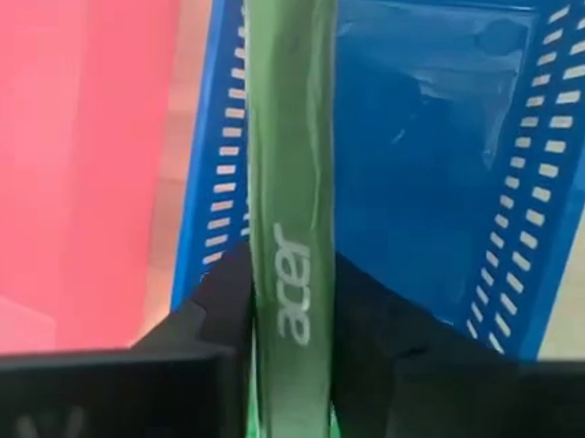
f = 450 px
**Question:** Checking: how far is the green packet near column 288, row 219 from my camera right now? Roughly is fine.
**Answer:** 7 cm

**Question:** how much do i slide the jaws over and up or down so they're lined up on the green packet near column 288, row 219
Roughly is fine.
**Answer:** left 1 cm, then up 3 cm

